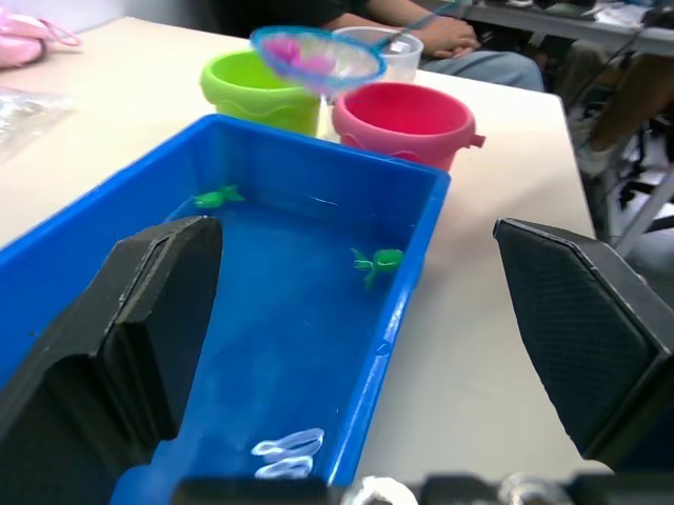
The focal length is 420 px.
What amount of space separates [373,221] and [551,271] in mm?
235

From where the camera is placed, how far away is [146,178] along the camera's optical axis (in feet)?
0.858

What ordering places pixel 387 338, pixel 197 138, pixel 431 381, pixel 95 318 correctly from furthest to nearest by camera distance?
pixel 197 138 → pixel 431 381 → pixel 387 338 → pixel 95 318

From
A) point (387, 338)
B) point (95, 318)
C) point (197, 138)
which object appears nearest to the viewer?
point (95, 318)

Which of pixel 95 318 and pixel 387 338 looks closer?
pixel 95 318

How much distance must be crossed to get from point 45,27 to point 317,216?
0.548m

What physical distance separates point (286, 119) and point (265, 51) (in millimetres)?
63

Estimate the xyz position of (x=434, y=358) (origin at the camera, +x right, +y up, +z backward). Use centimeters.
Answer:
(5.9, -6.4, -24.7)

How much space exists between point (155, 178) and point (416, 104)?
231mm

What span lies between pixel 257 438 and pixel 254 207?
7.64 inches

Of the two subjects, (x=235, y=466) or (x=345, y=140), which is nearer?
(x=235, y=466)

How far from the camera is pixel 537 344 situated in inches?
3.24

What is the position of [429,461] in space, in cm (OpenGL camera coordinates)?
(4.5, -10.1, -19.6)

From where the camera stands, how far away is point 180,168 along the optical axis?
287 millimetres

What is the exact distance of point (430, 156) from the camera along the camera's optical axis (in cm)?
29.5

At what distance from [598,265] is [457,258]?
26.2 centimetres

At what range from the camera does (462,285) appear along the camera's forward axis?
0.982 feet

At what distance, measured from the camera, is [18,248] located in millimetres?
193

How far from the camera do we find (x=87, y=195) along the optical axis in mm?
230

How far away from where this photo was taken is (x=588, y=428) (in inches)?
2.64

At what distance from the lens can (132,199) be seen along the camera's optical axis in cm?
25.3

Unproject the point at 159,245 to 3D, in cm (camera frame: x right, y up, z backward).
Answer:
(-3.0, 0.1, -7.2)

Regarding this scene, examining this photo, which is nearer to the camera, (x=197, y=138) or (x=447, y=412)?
(x=447, y=412)
